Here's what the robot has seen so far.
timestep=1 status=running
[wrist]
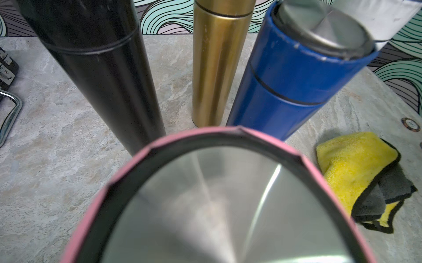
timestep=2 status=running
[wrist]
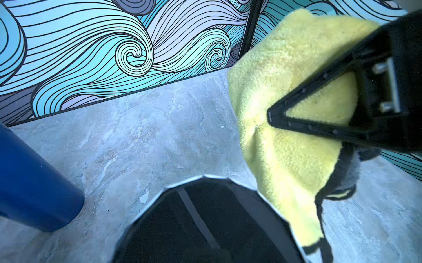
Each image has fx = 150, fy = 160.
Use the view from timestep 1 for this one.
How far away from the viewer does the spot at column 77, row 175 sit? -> 9.4 inches
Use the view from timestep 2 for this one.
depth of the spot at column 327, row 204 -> 12.1 inches
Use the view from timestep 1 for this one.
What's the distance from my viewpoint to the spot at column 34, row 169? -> 9.3 inches
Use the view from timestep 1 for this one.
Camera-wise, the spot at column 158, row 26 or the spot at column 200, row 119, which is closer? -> The spot at column 200, row 119
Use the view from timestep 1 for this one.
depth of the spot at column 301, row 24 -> 2.9 inches
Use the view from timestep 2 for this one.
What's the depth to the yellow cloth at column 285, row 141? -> 4.8 inches
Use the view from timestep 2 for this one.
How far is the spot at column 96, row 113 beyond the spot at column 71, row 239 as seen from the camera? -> 6.8 inches
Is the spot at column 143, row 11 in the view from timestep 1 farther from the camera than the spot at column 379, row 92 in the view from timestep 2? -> Yes
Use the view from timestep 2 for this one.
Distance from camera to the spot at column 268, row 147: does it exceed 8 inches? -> No
